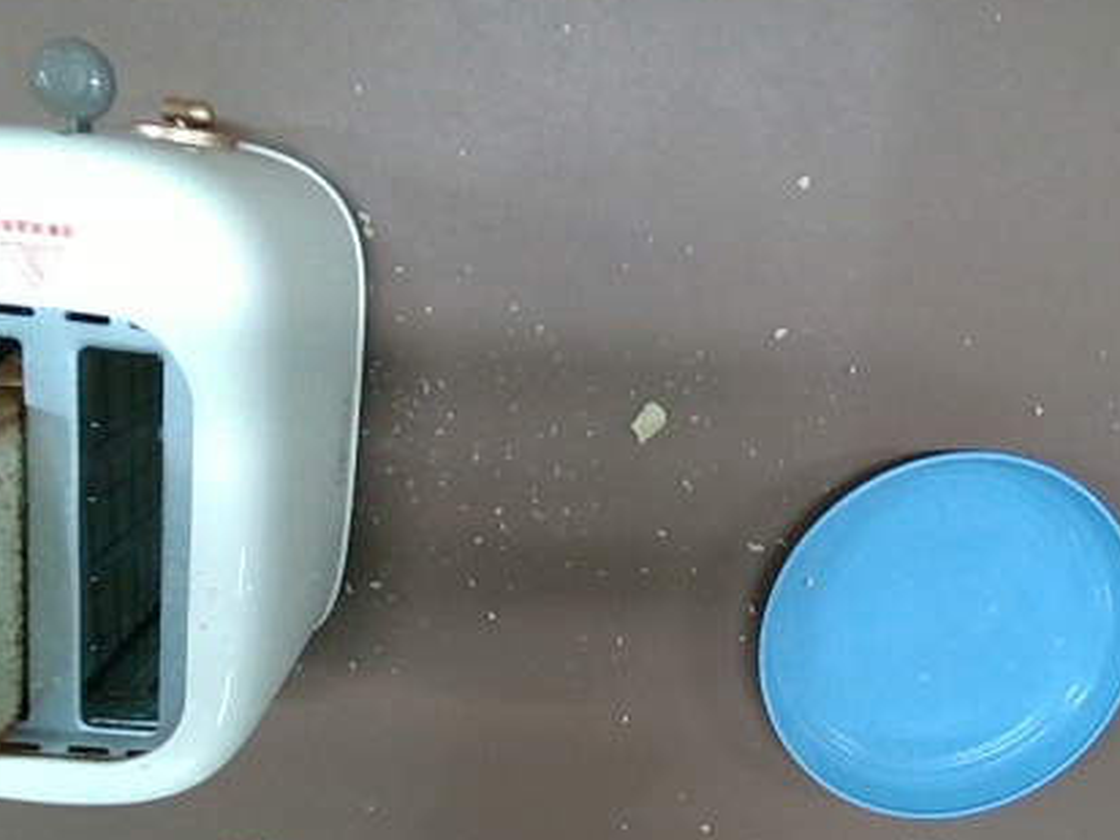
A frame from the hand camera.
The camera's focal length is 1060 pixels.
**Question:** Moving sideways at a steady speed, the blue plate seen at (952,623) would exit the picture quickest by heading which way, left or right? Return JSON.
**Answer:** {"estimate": "right"}

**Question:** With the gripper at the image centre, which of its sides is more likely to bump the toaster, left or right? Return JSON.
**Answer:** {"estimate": "left"}

